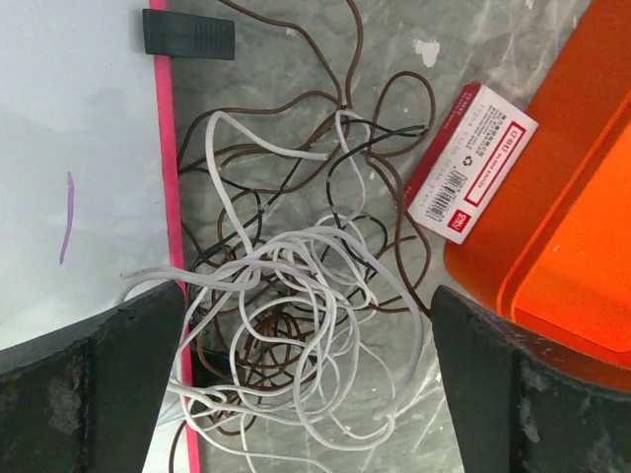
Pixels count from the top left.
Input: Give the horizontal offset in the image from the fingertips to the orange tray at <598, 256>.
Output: 6.8 inches right
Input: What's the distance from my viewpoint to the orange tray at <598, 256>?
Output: 10.1 inches
